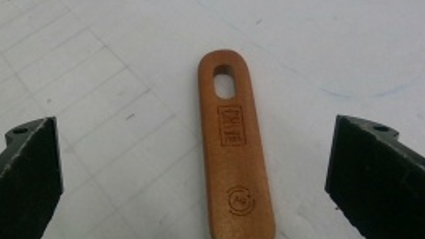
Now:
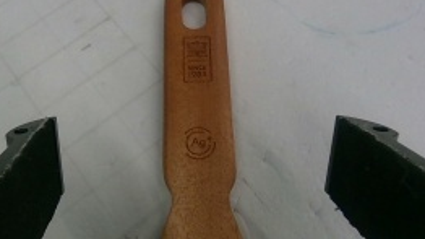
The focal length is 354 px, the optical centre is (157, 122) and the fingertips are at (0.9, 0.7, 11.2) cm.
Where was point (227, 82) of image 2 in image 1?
[260, 145]
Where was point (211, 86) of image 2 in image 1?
[246, 149]
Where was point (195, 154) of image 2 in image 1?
[238, 210]
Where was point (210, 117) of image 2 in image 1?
[247, 177]
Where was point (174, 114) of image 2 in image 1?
[215, 175]
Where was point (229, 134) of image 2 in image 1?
[266, 191]
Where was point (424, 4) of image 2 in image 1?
out of view
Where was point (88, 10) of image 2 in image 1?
[129, 84]
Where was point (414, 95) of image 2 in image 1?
out of view
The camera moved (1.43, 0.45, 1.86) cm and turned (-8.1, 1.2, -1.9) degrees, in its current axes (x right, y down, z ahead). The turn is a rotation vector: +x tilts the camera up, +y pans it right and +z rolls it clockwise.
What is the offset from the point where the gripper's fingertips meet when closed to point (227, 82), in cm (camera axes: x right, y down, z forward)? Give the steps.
Same point in image 1: (260, 145)
Lens distortion: small
Corrected for the turn = (260, 145) rotated by (8.1, -1.2, 1.9) degrees = (252, 98)
Shift in x = 252 - 227 = 25 px
Pixels from centre = 252 - 157 = 95 px
Depth = (focal length * move right - pixels from centre * move ahead) / shift = (354 * 1.43 - 95 * 1.86) / 25 = (506.22 - 176.7) / 25 = 329.52 / 25 = 13.2 cm
Right of the camera = (x - centre x) * depth / focal length = (227 - 157) * 13.2 / 354 = 2.6 cm
Down from the camera = (y - centre y) * depth / focal length = (82 - 122) * 13.2 / 354 = -1.5 cm
From the fingertips = (right, down, depth) - fingertips = (2.6, -1.5, 13.2) - (0.9, 0.7, 11.2) = (1.7, -2.2, 2.0) cm
Would the fingertips close on that exact spot? no
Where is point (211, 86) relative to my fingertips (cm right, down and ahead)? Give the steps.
Same point in image 1: (246, 149)
Lens distortion: small
Corrected for the turn = (246, 149) rotated by (8.1, -1.2, 1.9) degrees = (238, 102)
Shift in x = 238 - 211 = 27 px
Pixels from centre = 238 - 157 = 81 px
Depth = (focal length * move right - pixels from centre * move ahead) / shift = (354 * 1.43 - 81 * 1.86) / 27 = (506.22 - 150.66) / 27 = 355.56 / 27 = 13.2 cm
Right of the camera = (x - centre x) * depth / focal length = (211 - 157) * 13.2 / 354 = 2.0 cm
Down from the camera = (y - centre y) * depth / focal length = (86 - 122) * 13.2 / 354 = -1.3 cm
From the fingertips = (right, down, depth) - fingertips = (2.0, -1.3, 13.2) - (0.9, 0.7, 11.2) = (1.1, -2.0, 2.0) cm
Would the fingertips close on that exact spot? no
